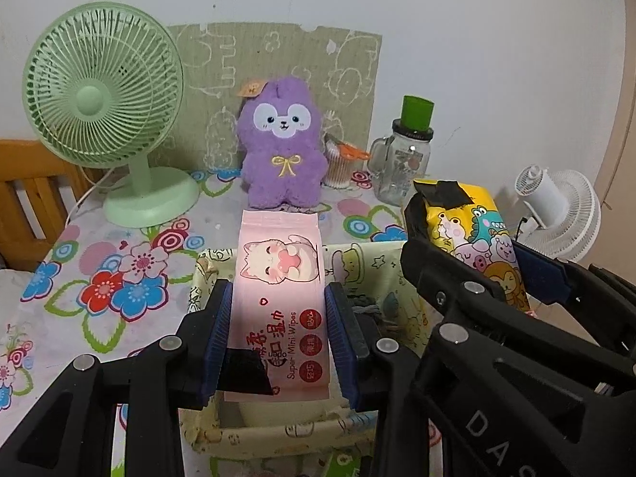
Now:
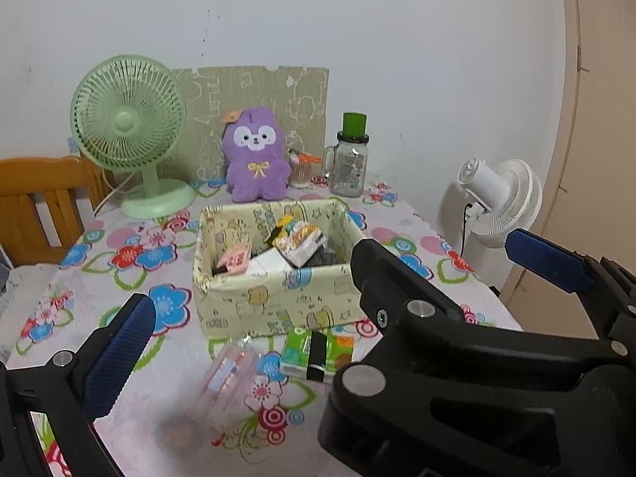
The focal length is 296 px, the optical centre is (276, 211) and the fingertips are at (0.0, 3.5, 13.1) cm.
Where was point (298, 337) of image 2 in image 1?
[341, 470]
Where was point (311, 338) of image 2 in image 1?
[359, 471]
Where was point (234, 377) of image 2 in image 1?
out of view
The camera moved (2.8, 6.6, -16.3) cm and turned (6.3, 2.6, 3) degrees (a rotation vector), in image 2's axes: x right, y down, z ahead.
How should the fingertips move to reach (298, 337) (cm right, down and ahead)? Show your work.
In image 1: (341, 470)
Lens distortion: too large to triangulate
Depth ≈ 29.4 cm
Right of the camera ≈ 2.3 cm
Down from the camera ≈ 13.4 cm
Offset = (right, down, depth) − fingertips = (2.3, 13.4, 29.4) − (0.0, 3.5, 13.1) = (2.3, 9.9, 16.3) cm
Between the fingers? no
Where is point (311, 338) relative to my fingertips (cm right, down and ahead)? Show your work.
In image 1: (359, 471)
Lens distortion: too large to triangulate
Depth ≈ 29.2 cm
Right of the camera ≈ 3.8 cm
Down from the camera ≈ 13.4 cm
Offset = (right, down, depth) − fingertips = (3.8, 13.4, 29.2) − (0.0, 3.5, 13.1) = (3.8, 9.9, 16.1) cm
Between the fingers? no
